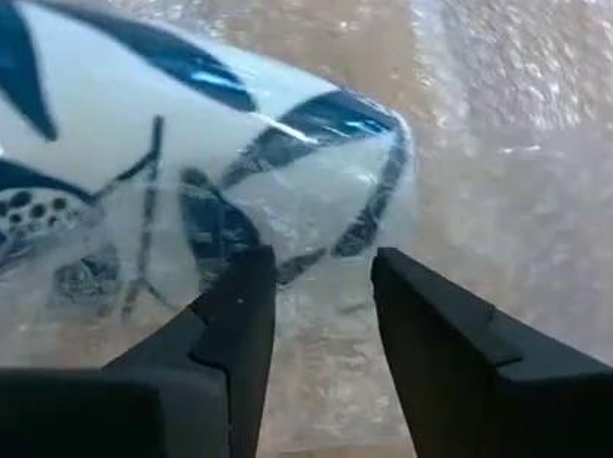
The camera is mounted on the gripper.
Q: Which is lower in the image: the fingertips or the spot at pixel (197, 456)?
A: In the image, the spot at pixel (197, 456) appears lower than the fingertips.
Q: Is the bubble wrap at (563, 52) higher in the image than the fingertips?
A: Yes.
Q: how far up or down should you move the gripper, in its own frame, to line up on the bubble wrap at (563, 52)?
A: The gripper should go 4.0 cm up.
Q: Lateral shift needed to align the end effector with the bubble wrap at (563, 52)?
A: That's 10.2 cm to the right.
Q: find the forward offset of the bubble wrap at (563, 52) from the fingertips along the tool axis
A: I'd say 11.0 cm.
